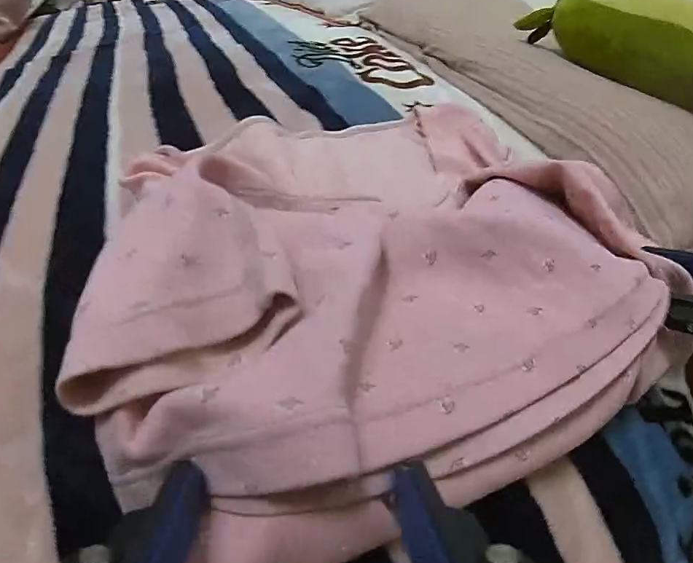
The spot at pixel (312, 228) lies at roughly 17 centimeters from the camera.
Weighing the spot at pixel (238, 287) against the spot at pixel (168, 164) for camera distance, the nearer is the spot at pixel (238, 287).
Seen from the camera, the spot at pixel (570, 262) lies at a depth of 17 centimeters.
The spot at pixel (570, 262) and the spot at pixel (168, 164) are 21 centimeters apart.
